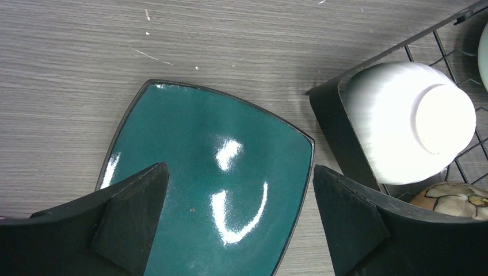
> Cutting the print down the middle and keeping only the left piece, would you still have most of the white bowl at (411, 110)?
No
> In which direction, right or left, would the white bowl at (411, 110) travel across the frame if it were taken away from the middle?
Right
